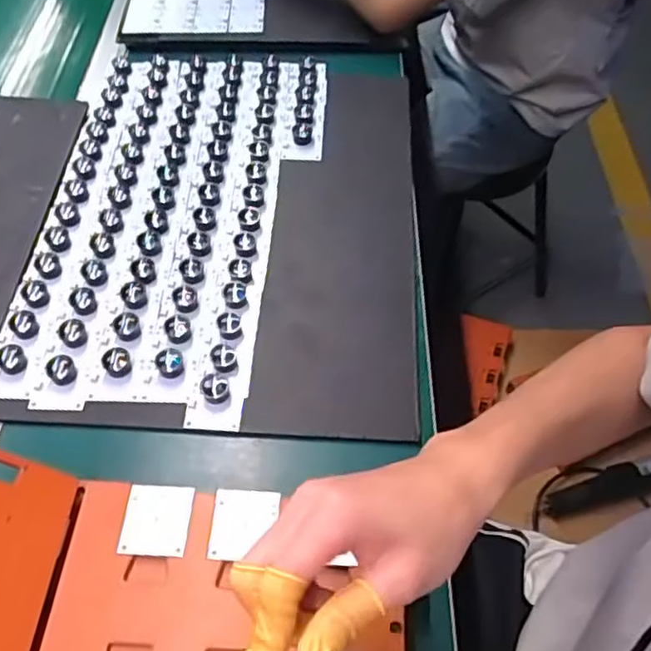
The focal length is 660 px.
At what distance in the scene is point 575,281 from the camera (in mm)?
1428

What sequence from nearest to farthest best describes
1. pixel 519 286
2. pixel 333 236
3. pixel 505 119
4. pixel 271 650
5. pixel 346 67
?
pixel 271 650 < pixel 333 236 < pixel 346 67 < pixel 505 119 < pixel 519 286

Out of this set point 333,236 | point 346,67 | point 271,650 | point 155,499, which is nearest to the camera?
point 271,650

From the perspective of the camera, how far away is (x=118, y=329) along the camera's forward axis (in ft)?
1.85

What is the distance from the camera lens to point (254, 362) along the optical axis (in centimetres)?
55.5

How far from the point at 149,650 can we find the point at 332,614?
17.7 cm

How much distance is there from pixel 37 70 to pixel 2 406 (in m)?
0.47

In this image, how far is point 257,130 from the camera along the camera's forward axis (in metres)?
0.72

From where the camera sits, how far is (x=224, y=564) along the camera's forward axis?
43.8 cm

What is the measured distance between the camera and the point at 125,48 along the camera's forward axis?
81.5 cm

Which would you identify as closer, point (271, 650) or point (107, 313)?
point (271, 650)

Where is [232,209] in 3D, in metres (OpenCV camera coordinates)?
(-0.093, -0.117, 0.664)

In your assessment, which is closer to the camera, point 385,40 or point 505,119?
point 385,40

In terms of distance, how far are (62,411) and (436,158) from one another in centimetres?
69.1

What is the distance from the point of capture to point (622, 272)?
1437 millimetres

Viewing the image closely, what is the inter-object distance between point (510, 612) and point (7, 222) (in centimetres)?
75.0

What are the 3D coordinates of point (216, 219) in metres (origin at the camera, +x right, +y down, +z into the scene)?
(-0.107, -0.104, 0.653)

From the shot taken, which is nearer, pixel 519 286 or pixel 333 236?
pixel 333 236

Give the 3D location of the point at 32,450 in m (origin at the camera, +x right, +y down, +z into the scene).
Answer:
(-0.232, 0.099, 0.526)

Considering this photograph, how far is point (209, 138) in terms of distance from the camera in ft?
2.34

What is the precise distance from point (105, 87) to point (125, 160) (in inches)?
5.01

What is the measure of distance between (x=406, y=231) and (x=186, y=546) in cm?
36.6

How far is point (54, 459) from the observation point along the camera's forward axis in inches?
20.65
